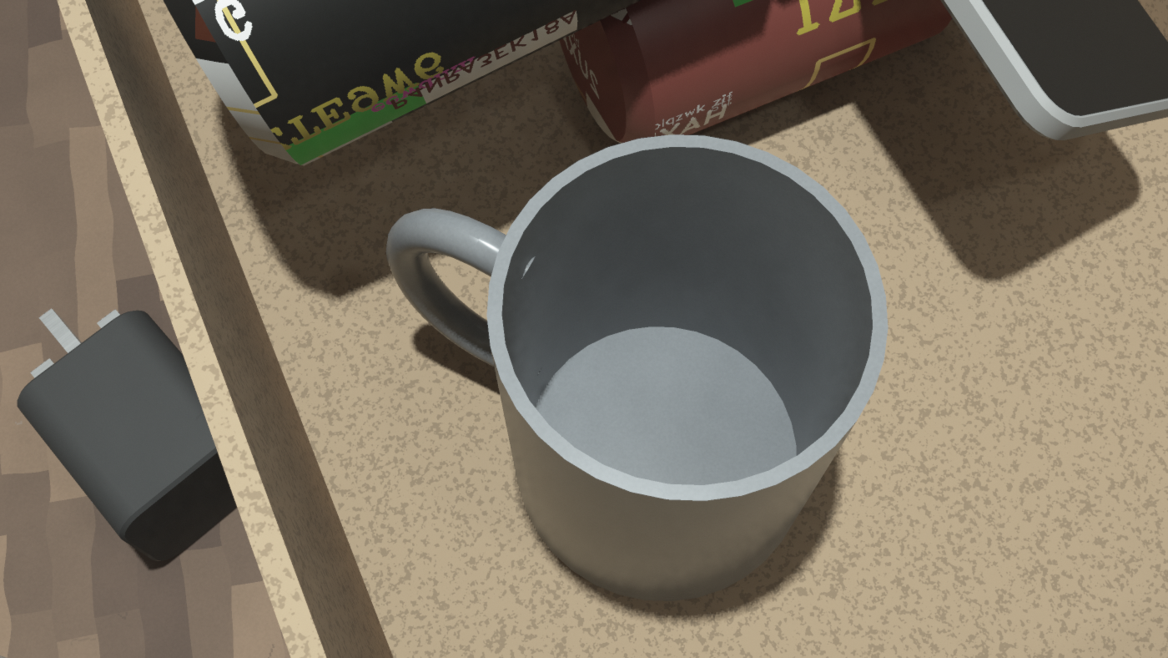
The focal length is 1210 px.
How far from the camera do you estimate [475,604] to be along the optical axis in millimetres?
318

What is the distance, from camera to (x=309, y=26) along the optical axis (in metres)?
0.248

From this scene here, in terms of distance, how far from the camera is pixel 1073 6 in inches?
11.66

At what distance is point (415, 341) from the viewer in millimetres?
347

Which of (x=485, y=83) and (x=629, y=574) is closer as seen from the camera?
(x=629, y=574)

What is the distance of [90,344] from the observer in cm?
31.0

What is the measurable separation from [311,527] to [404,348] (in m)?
0.099

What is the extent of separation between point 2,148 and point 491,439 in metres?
0.184

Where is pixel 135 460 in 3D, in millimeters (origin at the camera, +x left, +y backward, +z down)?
(111, -298, 32)

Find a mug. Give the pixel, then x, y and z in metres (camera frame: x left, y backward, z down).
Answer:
(665, 352), at (-0.023, -0.341, 0.007)

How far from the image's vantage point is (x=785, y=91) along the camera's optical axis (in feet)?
1.147

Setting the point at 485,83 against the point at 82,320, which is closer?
the point at 82,320

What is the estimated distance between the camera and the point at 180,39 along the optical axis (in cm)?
39.0

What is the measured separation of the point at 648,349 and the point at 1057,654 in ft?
0.438

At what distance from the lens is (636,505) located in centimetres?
23.5

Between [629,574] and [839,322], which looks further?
[629,574]

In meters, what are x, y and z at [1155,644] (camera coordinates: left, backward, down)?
(-0.148, -0.313, 0.082)

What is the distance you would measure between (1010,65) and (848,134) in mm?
104
